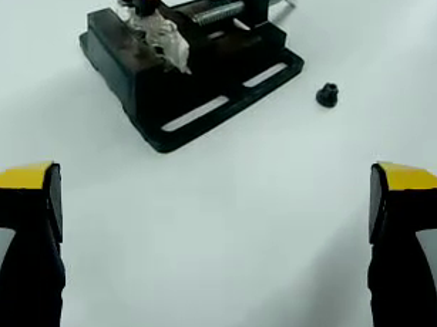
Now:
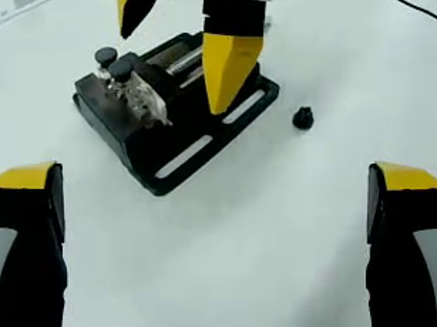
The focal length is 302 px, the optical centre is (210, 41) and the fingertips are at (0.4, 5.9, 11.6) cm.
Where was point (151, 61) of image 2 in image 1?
[176, 9]
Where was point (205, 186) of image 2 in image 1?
[216, 148]
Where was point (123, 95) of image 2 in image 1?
[141, 29]
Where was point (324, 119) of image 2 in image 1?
[348, 100]
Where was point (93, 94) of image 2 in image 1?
[107, 27]
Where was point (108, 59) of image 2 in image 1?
out of view
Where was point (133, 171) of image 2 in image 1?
[136, 121]
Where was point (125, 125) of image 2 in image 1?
[141, 60]
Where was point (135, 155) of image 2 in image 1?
[145, 99]
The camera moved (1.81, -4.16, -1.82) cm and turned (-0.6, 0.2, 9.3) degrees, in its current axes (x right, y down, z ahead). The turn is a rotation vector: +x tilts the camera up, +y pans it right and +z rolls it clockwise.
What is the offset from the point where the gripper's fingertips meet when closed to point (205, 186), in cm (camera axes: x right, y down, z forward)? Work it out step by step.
In image 1: (216, 148)
Lens distortion: too large to triangulate
Estimated depth ≈ 20.2 cm
Right of the camera ≈ -0.3 cm
Down from the camera ≈ 10.6 cm
From the fingertips = (right, down, depth) - fingertips = (-0.3, 10.6, 20.2) - (0.4, 5.9, 11.6) = (-0.7, 4.7, 8.6) cm
Between the fingers? no
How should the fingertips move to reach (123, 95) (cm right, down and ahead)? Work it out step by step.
In image 1: (141, 29)
Lens distortion: small
Corrected for the turn = (141, 29) rotated by (0.6, -0.2, -9.3) degrees = (139, 37)
Disparity in y = 37 - 95 = -58 px
Pixels from centre = 37 - 41 = -4 px
Depth = (focal length · move down - pixels from centre · move ahead) / disparity = (302 · (-4.16) - (-4) · (-1.82)) / (-58) = (-1256.32 - 7.28) / (-58) = -1263.6 / (-58) = 21.8 cm
Right of the camera ≈ -6.6 cm
Down from the camera ≈ 4.1 cm
From the fingertips = (right, down, depth) - fingertips = (-6.6, 4.1, 21.8) - (0.4, 5.9, 11.6) = (-7.0, -1.8, 10.2) cm
Between the fingers? no
